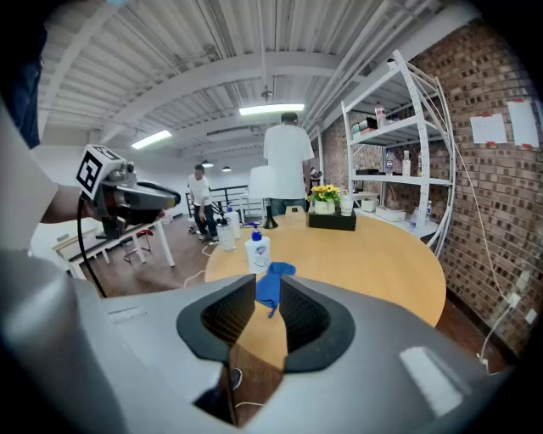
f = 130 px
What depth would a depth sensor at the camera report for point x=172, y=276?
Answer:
1.34 metres
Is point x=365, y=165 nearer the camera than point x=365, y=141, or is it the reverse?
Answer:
point x=365, y=141
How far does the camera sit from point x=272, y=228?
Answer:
0.75 metres
